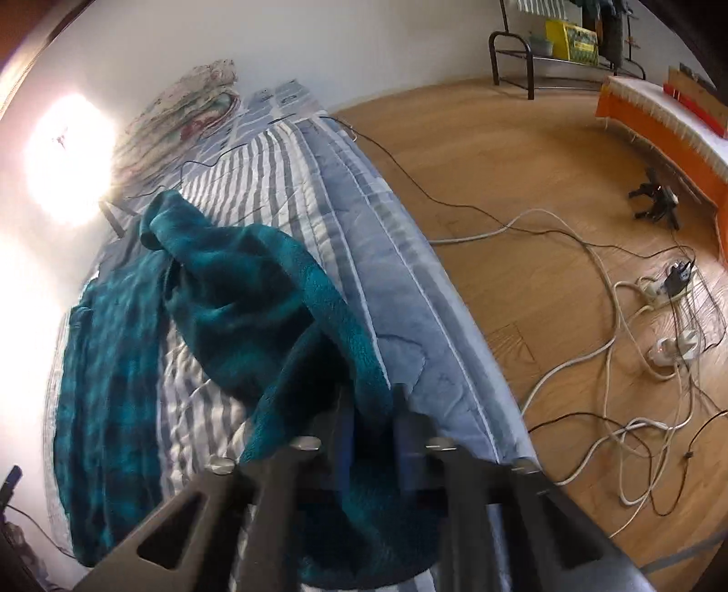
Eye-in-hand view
**Compared with point 467,94, is point 175,342 closer to the camera? Write 1 for yes and 0 for no.**
1

**Compare the depth of point 414,321 and point 487,241. Which is farther?**
point 487,241

**Please determine how far apart point 280,291 and point 463,544 are. Measure in mm.**
roughly 178 mm

